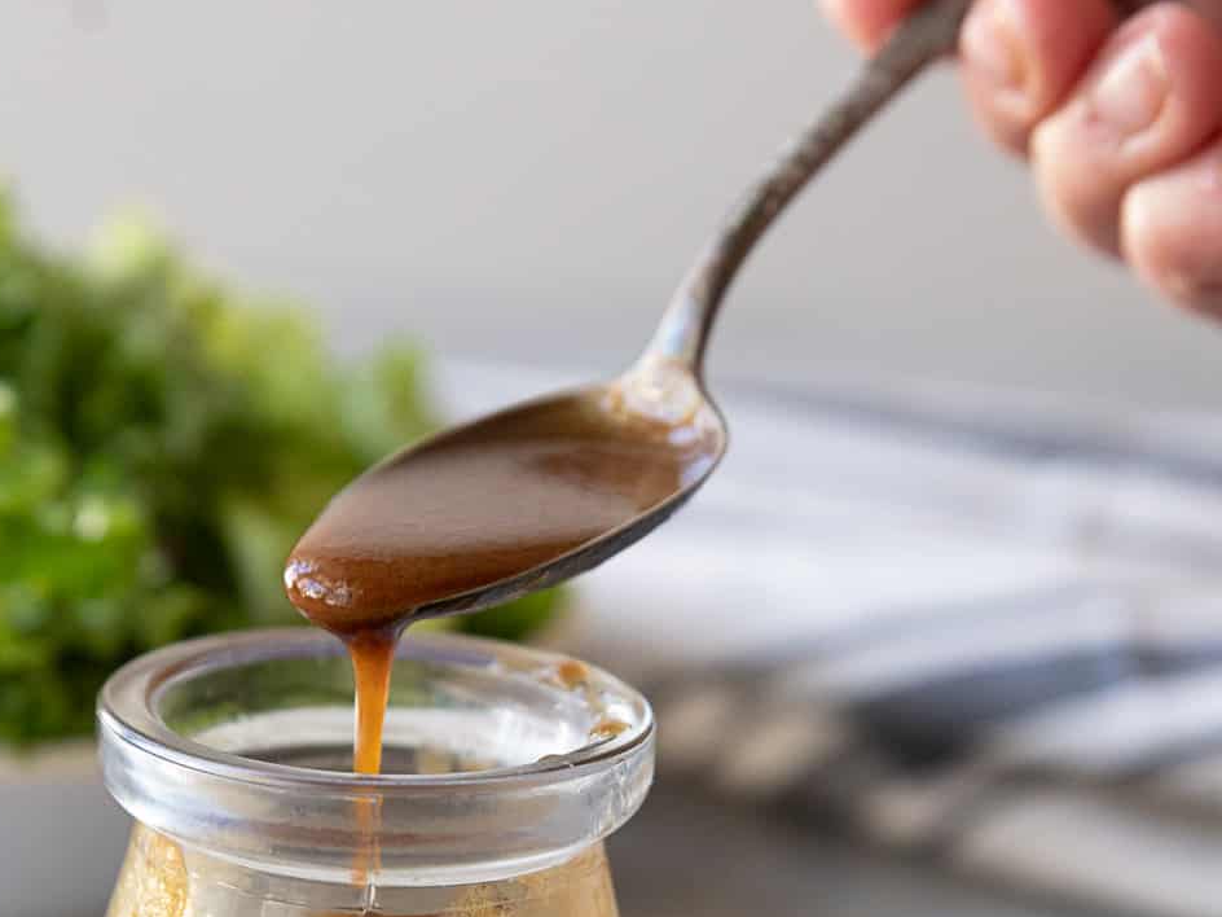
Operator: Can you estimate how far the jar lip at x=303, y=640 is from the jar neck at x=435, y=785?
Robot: roughly 2.0 inches
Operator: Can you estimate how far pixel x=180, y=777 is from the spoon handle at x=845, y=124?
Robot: roughly 5.6 inches
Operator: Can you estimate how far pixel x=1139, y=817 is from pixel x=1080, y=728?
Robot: roughly 0.7 inches
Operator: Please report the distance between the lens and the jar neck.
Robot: roughly 13.3 inches
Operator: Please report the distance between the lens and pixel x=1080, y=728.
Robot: roughly 22.5 inches
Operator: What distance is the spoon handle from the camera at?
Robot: roughly 17.4 inches
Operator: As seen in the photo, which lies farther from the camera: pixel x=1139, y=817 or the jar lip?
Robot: pixel x=1139, y=817
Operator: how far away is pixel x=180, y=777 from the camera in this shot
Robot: roughly 13.6 inches
